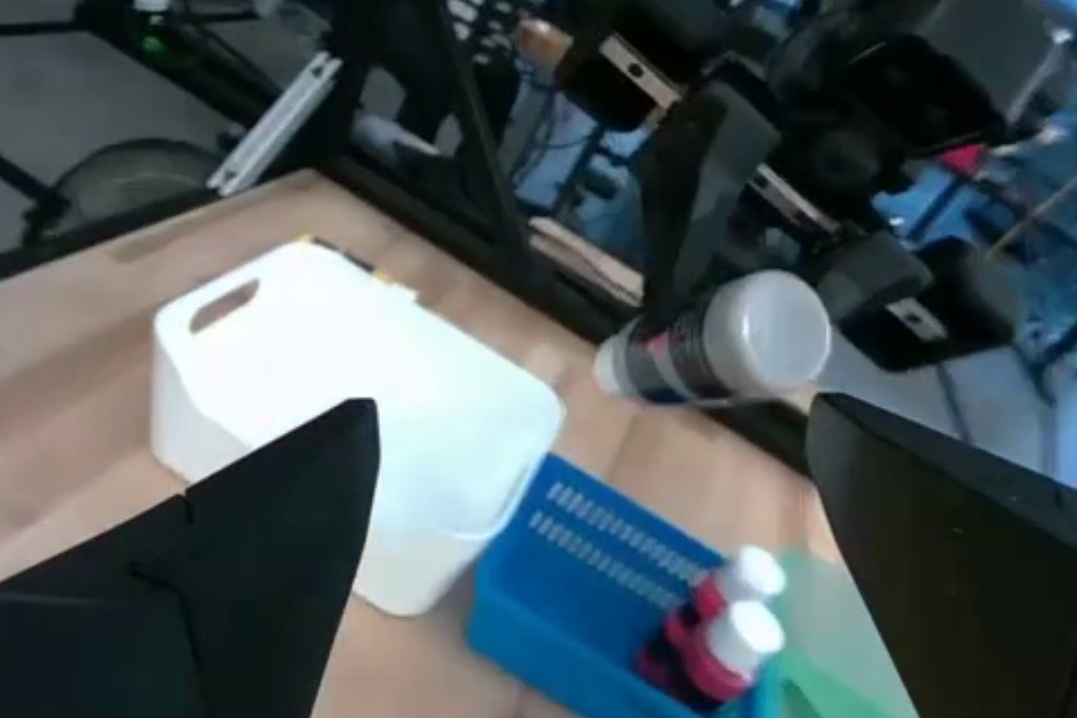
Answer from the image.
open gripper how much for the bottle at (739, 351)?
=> 29 mm
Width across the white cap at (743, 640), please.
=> 33 mm
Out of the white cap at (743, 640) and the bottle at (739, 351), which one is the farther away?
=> The white cap
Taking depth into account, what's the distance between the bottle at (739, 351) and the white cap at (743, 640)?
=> 190 mm
